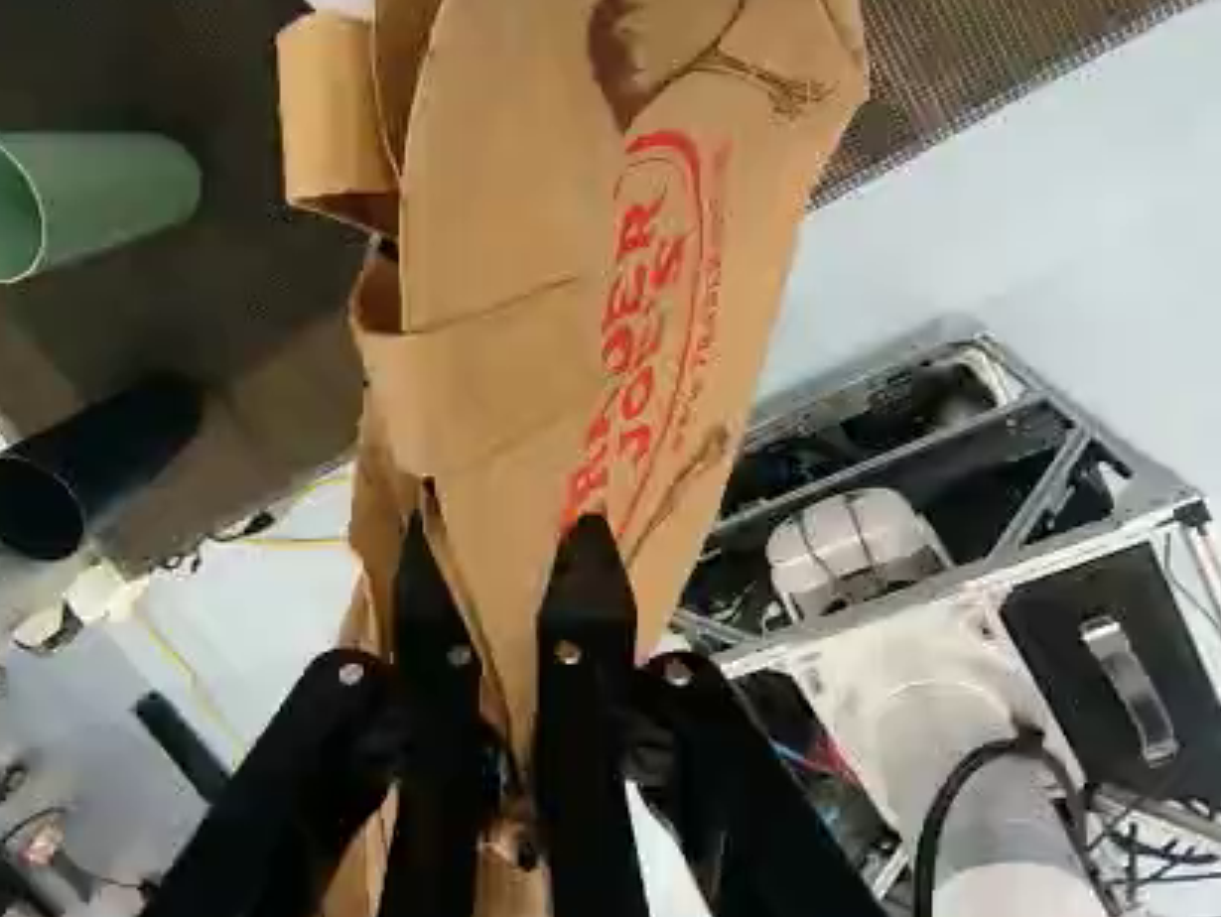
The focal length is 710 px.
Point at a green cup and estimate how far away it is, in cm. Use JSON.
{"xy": [55, 209], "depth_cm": 42.2}
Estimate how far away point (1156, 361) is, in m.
1.042
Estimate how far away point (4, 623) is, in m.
0.879
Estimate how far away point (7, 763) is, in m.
2.090
